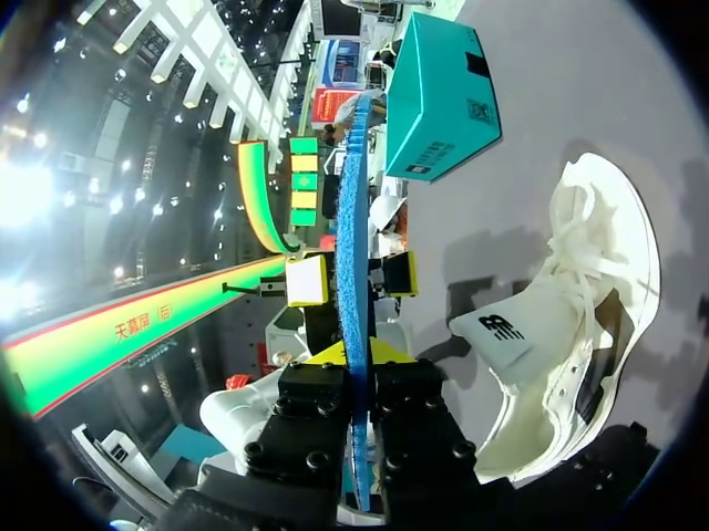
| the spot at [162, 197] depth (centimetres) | 408 |
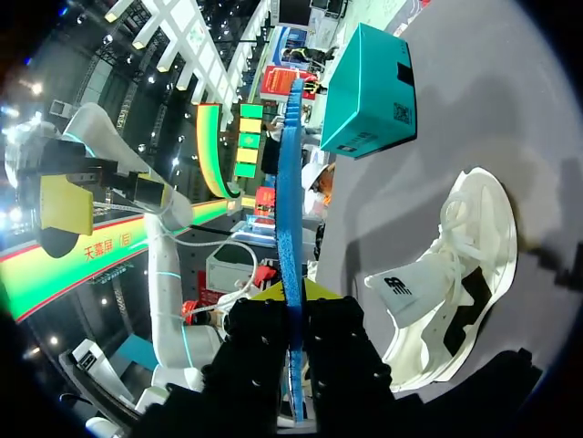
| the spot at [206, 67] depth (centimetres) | 532 |
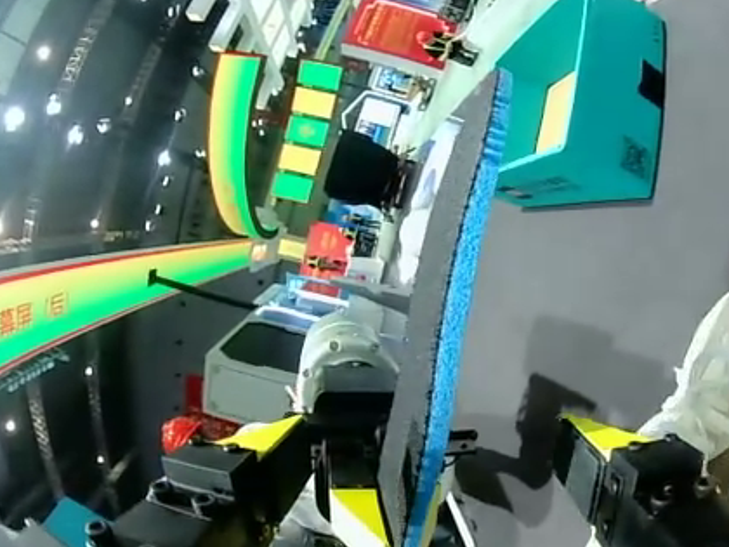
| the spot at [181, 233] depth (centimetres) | 731 |
